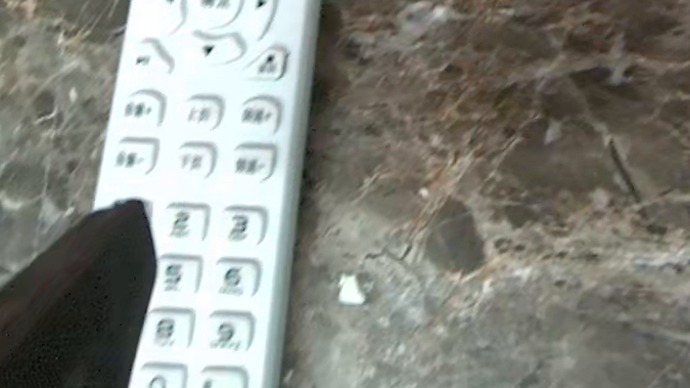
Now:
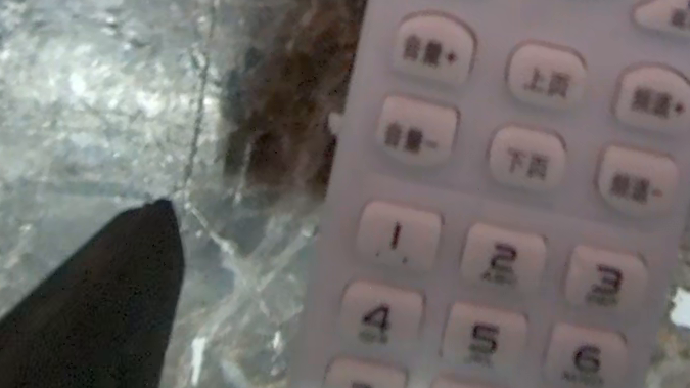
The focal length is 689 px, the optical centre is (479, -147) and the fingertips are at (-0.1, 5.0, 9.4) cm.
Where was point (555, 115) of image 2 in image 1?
[205, 131]
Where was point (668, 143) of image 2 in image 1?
[266, 136]
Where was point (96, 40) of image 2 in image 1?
out of view
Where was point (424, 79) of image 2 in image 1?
[136, 125]
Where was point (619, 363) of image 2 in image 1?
[251, 278]
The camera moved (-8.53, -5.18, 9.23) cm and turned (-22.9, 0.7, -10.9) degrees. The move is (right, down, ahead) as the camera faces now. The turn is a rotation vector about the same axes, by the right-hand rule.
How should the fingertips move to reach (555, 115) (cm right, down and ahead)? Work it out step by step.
Match in image 1: (205, 131)
Lens distortion: small
Corrected for the turn = (205, 131) rotated by (22.9, -0.7, 10.9) degrees = (192, -209)
Parallax in x = 192 − 555 = -363 px
Pixels from centre = 192 − 479 = -287 px
Depth = (focal length × move right − pixels from centre × move ahead) ÷ parallax = (689 × (-8.53) − (-287) × 9.23) ÷ (-363) = (-5877.17 − (-2649.01)) ÷ (-363) = -3228.16 ÷ (-363) = 8.9 cm
Right of the camera ≈ 1.0 cm
Down from the camera ≈ 3.2 cm
From the fingertips = (right, down, depth) − fingertips = (1.0, 3.2, 8.9) − (-0.1, 5.0, 9.4) = (1.1, -1.8, -0.5) cm
Between the fingers? no
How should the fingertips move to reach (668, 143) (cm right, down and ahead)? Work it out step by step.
Match in image 1: (266, 136)
Lens distortion: small
Corrected for the turn = (266, 136) rotated by (22.9, -0.7, 10.9) degrees = (249, -194)
Parallax in x = 249 − 668 = -419 px
Pixels from centre = 249 − 479 = -230 px
Depth = (focal length × move right − pixels from centre × move ahead) ÷ parallax = (689 × (-8.53) − (-230) × 9.23) ÷ (-419) = (-5877.17 − (-2122.9)) ÷ (-419) = -3754.27 ÷ (-419) = 9.0 cm
Right of the camera ≈ 2.5 cm
Down from the camera ≈ 3.5 cm
From the fingertips = (right, down, depth) − fingertips = (2.5, 3.5, 9.0) − (-0.1, 5.0, 9.4) = (2.6, -1.5, -0.4) cm
Between the fingers? maybe
